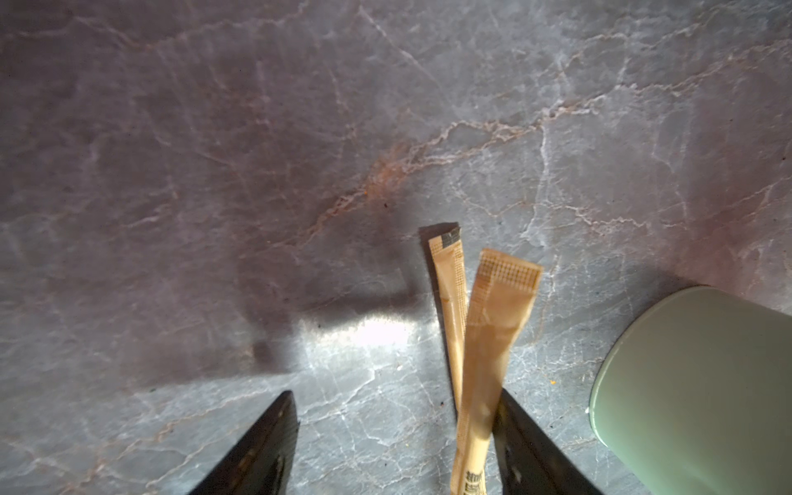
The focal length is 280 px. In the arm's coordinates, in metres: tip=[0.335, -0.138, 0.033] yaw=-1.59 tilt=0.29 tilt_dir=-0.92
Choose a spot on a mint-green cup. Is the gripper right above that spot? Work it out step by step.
Mint-green cup: at (691, 404)
Spot straight below the gripper: (381, 361)
Offset right in the image: about 0.124 m
Offset up in the image: about -0.018 m
Image right, in the arm's axes = (cos(yaw), sin(yaw)) = (cos(-1.59), sin(-1.59)) = (-0.019, -1.000)
Image up, in the arm's axes = (-sin(yaw), cos(yaw)) = (1.000, -0.019)
Move = offset right * image right + offset up * image up = 0.124 * (-0.019, -1.000) + (-0.018) * (1.000, -0.019) = (-0.020, -0.124) m
Target = tip + move = (0.335, -0.138) + (-0.020, -0.124) = (0.315, -0.262) m
Distance to move = sqrt((-0.020)^2 + (-0.124)^2) = 0.126 m
Lined up (within 0.02 m)? 0.126 >= 0.02, so no
